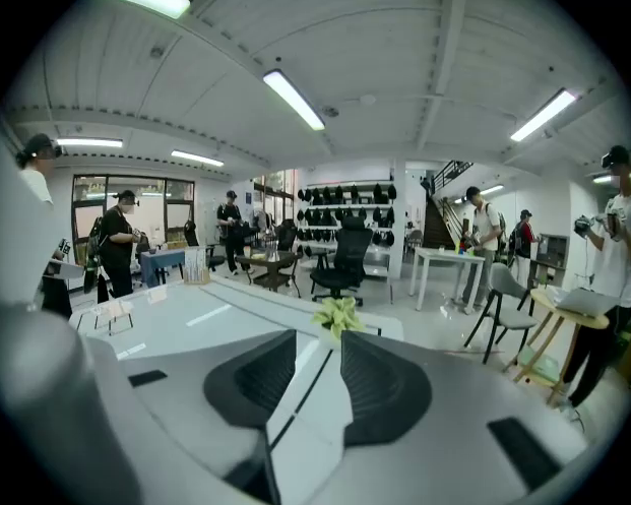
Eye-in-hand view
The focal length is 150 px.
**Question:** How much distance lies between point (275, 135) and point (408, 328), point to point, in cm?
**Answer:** The distance is about 391.8 centimetres.

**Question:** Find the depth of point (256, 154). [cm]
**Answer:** 344.6 centimetres, roughly.

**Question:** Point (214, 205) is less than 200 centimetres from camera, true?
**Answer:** No

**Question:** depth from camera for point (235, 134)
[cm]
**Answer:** I'd estimate 243.9 centimetres.

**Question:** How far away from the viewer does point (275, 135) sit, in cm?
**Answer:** Its depth is about 266.5 centimetres.

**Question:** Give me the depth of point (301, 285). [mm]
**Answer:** It's about 2668 millimetres away.

